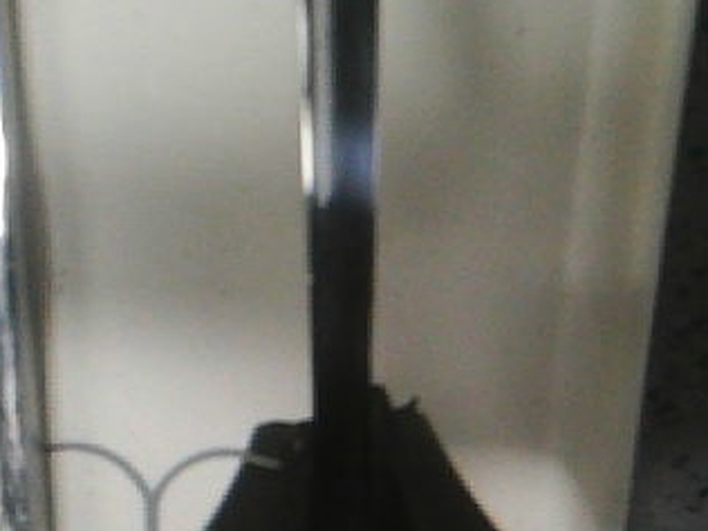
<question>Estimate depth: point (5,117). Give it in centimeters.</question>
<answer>13.9</answer>
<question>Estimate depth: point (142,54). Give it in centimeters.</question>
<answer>13.6</answer>
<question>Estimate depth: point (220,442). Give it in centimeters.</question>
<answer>15.5</answer>
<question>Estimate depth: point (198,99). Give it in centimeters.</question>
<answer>13.8</answer>
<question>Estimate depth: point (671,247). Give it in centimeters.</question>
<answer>14.5</answer>
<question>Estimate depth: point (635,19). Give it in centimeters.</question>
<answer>13.2</answer>
